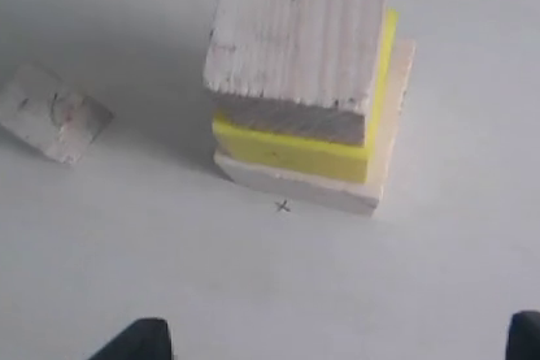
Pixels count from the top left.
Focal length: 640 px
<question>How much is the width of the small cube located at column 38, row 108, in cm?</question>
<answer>3.8 centimeters.</answer>
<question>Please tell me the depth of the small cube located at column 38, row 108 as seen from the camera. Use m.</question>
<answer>0.349 meters.</answer>
